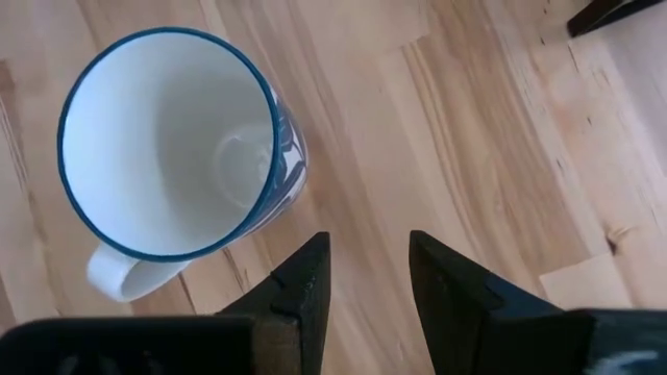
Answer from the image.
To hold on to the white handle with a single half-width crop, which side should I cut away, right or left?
right
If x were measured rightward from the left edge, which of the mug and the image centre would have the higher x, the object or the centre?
the centre
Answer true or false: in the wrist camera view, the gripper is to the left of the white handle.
false
